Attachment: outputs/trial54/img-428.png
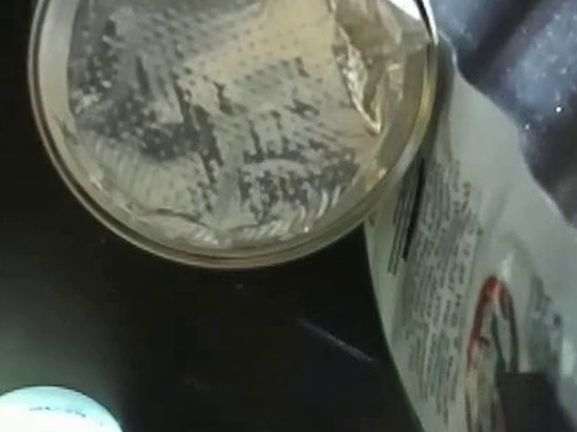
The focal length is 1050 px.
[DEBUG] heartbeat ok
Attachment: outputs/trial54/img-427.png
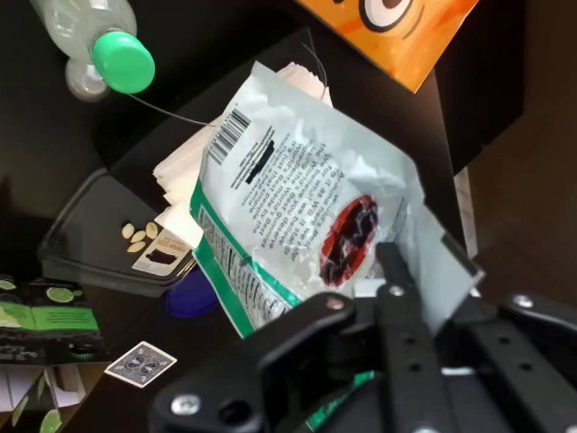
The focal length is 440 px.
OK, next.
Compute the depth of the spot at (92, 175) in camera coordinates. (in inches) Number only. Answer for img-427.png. 17.1
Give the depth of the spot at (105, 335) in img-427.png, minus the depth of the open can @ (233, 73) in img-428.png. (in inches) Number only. 13.0
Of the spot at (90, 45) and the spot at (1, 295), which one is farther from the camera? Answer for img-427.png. spot at (1, 295)
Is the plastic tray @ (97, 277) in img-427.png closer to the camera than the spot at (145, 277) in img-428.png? no
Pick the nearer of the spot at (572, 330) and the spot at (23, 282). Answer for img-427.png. spot at (572, 330)
